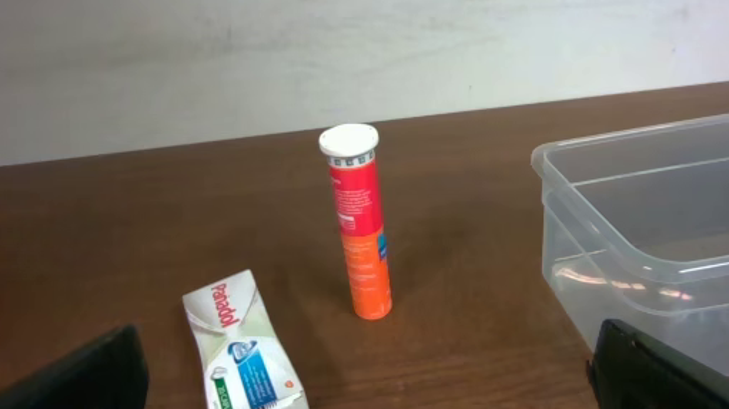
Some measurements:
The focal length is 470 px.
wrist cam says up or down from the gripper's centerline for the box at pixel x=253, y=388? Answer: down
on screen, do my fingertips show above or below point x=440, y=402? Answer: above
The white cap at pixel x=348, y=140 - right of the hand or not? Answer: no
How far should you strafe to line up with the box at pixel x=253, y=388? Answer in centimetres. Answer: left by 6.5 centimetres
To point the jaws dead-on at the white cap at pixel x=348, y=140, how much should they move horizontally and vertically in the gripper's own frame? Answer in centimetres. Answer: left by 1.4 centimetres and down by 2.3 centimetres
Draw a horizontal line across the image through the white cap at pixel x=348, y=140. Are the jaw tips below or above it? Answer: below
